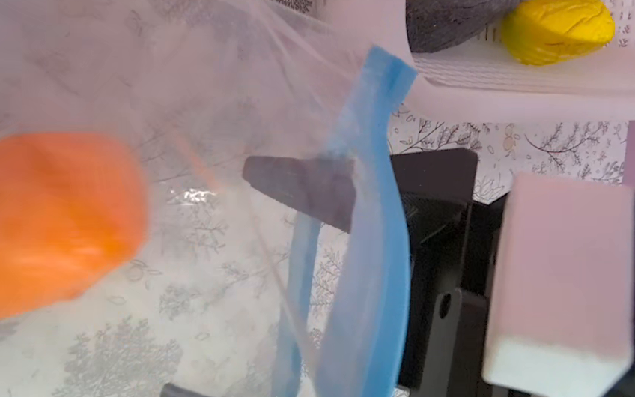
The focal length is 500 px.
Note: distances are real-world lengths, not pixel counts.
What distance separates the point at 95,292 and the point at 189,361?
0.064 metres

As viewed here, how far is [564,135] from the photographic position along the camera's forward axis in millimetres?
467

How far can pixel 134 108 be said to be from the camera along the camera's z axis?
0.245m

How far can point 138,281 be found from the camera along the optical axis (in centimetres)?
26.1

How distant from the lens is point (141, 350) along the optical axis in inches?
10.55

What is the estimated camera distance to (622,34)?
1.324ft

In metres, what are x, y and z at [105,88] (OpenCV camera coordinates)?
(-0.095, -0.047, 0.237)

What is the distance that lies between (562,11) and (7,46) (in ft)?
1.117

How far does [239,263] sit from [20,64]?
0.137 m

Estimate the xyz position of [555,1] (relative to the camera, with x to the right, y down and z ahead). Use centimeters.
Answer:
(17.6, -13.5, 35.2)

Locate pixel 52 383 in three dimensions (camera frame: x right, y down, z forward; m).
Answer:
(-0.122, 0.080, 0.247)

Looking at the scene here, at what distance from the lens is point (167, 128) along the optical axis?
0.838 feet

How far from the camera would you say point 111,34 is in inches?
9.22

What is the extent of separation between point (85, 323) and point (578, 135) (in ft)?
1.489

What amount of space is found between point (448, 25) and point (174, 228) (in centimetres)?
19.4

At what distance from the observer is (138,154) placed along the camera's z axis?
0.250 m

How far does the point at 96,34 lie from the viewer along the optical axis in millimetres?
231

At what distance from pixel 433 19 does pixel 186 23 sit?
14.3cm
